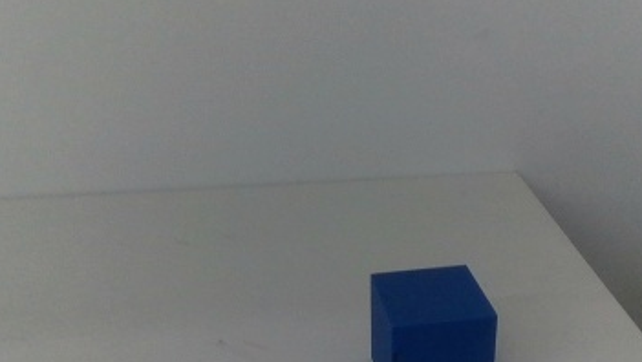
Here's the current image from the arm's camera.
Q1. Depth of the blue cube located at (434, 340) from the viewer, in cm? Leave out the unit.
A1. 37.7

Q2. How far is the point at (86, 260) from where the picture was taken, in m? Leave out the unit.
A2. 0.550

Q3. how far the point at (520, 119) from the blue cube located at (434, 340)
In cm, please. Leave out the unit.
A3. 33.1

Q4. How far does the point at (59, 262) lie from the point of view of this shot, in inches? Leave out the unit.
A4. 21.6

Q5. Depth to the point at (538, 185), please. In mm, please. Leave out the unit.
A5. 691

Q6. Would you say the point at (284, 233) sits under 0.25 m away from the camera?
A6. No

